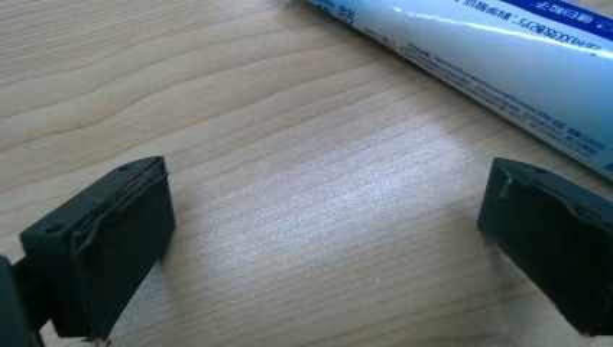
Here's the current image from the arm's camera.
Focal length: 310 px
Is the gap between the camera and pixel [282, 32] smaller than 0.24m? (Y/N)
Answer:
Y.
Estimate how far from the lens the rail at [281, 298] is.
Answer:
No rail in view, so I can't say.
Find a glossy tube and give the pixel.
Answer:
[499, 65]
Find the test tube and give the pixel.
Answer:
I don't see a test tube.
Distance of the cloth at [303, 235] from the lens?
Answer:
I don't see any cloth in this image.
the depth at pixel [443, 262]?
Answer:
About 0.095m.
